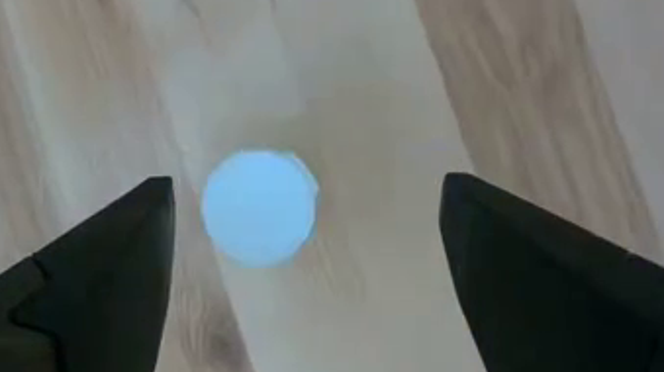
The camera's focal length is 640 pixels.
From the image, the width of the white cap @ (259, 208) is estimated at 26 mm.
The white cap @ (259, 208) is at a depth of 146 mm.
